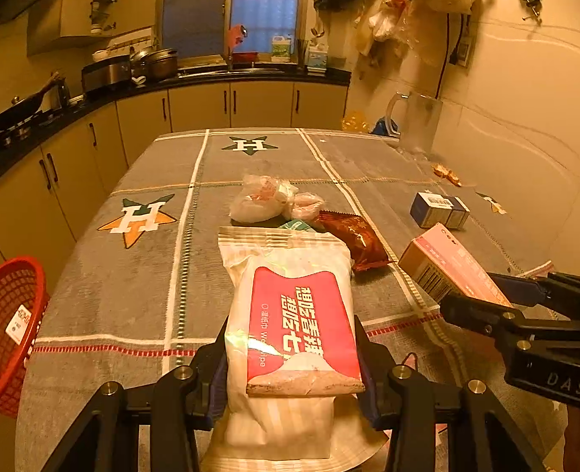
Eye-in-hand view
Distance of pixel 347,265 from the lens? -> About 5.2 in
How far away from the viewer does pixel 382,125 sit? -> About 36.0 in
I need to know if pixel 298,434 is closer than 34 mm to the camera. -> No
